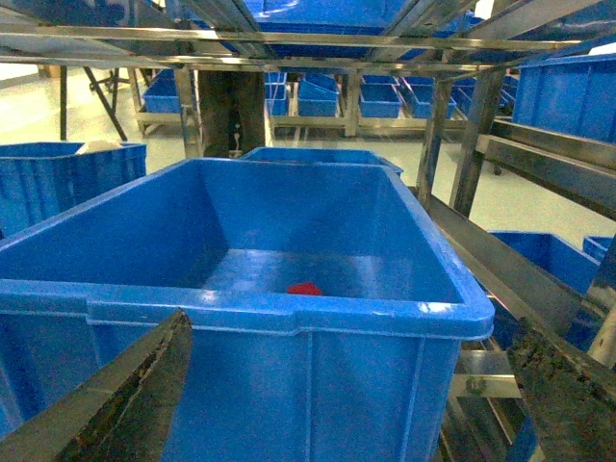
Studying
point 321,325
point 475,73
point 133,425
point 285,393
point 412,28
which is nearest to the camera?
point 133,425

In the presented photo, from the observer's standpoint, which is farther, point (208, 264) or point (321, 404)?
point (208, 264)

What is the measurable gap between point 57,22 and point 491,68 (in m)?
0.801

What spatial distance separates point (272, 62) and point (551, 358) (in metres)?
0.817

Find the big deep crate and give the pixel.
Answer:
(289,290)

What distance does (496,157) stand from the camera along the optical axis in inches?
35.32

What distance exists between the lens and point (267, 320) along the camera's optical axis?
8.31 inches

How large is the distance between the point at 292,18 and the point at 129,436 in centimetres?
67.8

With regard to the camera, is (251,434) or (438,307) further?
(251,434)

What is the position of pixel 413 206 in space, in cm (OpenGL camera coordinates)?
(10.8, 3.7, -43.2)

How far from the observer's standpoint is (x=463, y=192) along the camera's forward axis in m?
1.050

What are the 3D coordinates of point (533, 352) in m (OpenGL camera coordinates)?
(0.050, -0.026, -0.089)

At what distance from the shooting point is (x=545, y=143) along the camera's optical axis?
30.60 inches

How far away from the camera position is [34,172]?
2.324 ft

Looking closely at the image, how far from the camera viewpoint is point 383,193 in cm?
61.7

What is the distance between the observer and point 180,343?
9.1 cm

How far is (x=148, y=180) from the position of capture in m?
0.514

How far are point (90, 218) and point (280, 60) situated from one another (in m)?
0.543
